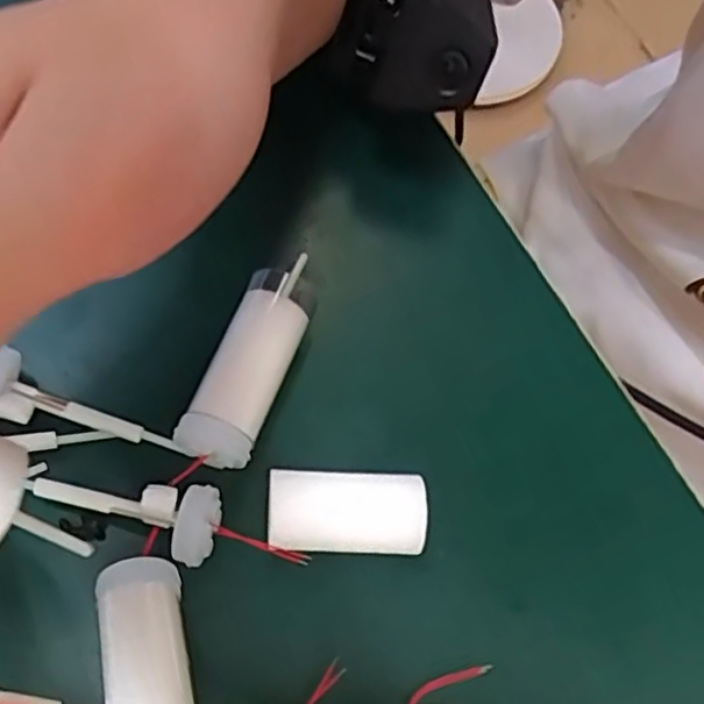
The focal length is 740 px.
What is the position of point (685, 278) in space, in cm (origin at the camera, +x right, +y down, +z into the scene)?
(14.5, -2.9, 36.4)

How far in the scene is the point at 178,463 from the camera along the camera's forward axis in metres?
0.202

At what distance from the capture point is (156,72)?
0.123 m

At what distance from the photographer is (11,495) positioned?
108 millimetres

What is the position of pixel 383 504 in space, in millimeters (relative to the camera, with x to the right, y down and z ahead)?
(7, 40, 189)

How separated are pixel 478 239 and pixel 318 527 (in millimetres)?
121

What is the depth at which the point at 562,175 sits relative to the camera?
43.5 centimetres

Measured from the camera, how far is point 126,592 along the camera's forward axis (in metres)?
0.164

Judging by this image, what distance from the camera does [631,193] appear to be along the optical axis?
1.165ft

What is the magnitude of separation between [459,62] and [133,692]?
0.618ft

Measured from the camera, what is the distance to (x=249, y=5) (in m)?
0.147

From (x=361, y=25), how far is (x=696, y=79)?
0.427 feet

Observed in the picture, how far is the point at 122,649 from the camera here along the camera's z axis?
0.158 metres

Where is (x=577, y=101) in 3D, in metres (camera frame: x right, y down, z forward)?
(0.124, -0.139, 0.476)

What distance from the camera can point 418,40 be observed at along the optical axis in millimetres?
224
